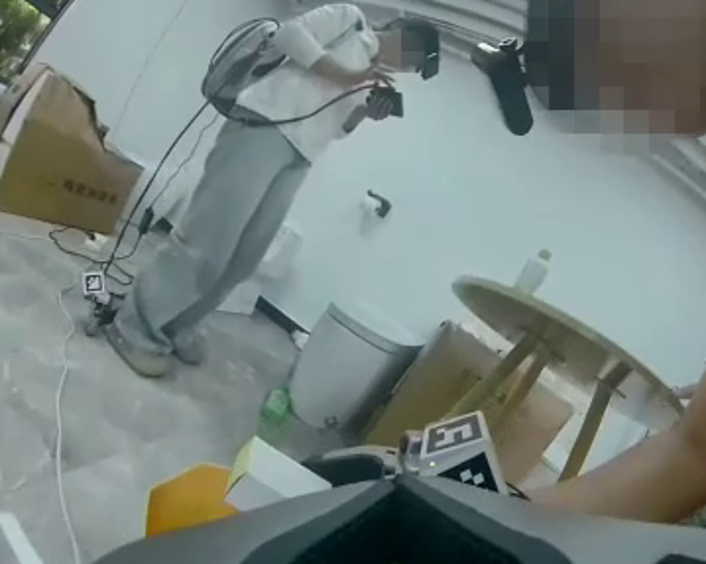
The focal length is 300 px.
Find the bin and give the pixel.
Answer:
(189, 504)

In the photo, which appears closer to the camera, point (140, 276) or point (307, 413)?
point (140, 276)

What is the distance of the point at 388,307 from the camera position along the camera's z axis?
72.73 inches

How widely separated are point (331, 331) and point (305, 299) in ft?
3.306

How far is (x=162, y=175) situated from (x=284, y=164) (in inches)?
80.73

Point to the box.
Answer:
[274, 470]

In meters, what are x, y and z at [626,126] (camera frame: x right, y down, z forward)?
(1.811, -1.170, 1.471)

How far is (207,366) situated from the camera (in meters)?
1.059

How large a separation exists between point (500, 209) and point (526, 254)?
325mm

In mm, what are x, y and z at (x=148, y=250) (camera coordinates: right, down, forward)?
(-1260, -222, 1711)

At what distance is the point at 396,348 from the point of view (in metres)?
1.058

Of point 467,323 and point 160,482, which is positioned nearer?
point 160,482

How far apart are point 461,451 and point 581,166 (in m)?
2.147

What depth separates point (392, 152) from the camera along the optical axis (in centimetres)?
195.8

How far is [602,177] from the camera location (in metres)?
1.522

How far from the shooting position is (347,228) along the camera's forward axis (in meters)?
1.988

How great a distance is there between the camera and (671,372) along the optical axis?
1230 millimetres

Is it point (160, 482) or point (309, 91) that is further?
point (309, 91)

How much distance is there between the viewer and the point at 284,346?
1.673 metres
